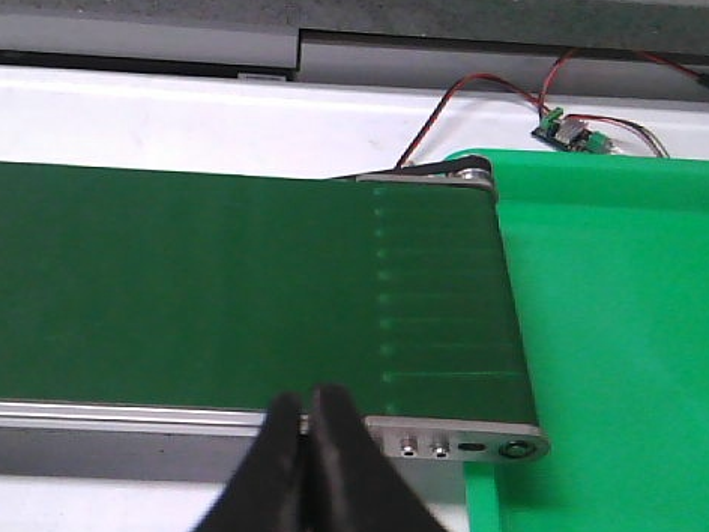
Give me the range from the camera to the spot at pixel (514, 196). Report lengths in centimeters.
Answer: 50.4 cm
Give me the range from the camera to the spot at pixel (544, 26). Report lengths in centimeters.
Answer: 52.7 cm
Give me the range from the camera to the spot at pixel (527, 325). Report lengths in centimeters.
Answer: 44.0 cm
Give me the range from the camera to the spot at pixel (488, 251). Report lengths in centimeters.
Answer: 38.6 cm
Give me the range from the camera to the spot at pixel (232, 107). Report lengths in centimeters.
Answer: 55.0 cm
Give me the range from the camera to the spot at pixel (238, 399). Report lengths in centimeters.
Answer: 31.8 cm
